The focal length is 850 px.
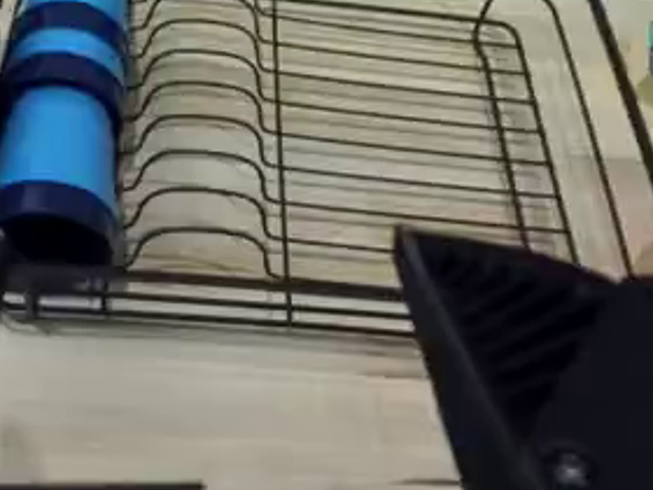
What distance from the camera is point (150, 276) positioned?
45.5cm

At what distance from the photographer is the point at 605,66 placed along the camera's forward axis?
712mm

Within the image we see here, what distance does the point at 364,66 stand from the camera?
2.129 ft

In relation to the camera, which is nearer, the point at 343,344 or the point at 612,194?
the point at 343,344

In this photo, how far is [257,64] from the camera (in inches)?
24.53

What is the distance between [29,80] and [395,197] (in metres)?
0.26

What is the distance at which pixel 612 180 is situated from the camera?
65.6 centimetres

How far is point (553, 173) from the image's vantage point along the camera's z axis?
0.63m

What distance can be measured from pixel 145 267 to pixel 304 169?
134 millimetres

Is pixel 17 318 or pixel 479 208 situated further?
pixel 479 208

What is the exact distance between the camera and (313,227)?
1.862ft

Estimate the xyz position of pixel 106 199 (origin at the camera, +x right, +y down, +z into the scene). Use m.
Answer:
(-0.117, -0.024, 0.444)

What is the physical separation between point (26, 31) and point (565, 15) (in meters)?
0.45

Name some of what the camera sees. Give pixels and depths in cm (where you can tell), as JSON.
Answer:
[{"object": "blue roll", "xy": [57, 87], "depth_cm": 46.4}, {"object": "black wire rack", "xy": [369, 110]}]

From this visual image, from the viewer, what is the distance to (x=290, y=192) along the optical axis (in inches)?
22.68

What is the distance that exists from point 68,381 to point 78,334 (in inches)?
1.11

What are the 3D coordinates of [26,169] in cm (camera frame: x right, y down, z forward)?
(-15.6, -3.9, 42.6)

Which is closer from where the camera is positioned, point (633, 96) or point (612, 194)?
point (633, 96)
